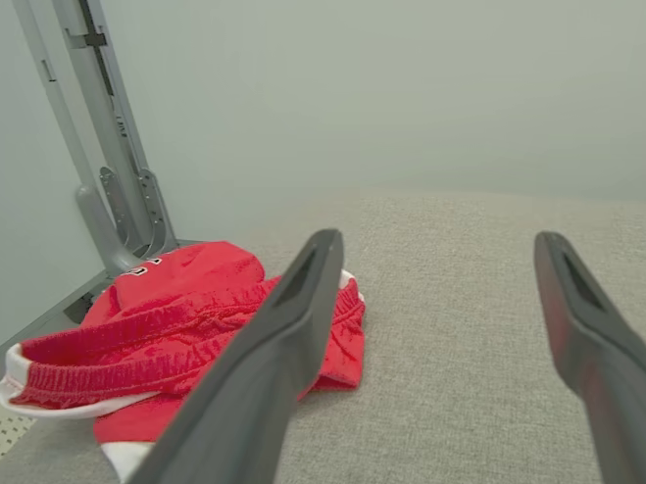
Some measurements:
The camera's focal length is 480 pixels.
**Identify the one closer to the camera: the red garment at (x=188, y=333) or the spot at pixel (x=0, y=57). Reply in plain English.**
The red garment at (x=188, y=333), by the look of it.

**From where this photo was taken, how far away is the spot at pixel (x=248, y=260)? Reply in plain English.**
The camera is 364 millimeters from the spot at pixel (x=248, y=260).

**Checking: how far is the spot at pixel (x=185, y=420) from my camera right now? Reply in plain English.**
I'd say 69 millimeters.

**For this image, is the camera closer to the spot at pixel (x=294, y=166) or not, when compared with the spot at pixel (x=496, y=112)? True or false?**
False.

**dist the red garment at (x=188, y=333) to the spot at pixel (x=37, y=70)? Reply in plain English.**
734 millimeters

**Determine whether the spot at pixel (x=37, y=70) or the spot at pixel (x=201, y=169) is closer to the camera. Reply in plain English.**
The nearer one is the spot at pixel (x=37, y=70).

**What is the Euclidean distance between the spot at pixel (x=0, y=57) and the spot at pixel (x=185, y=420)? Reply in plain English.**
914 millimeters or so.

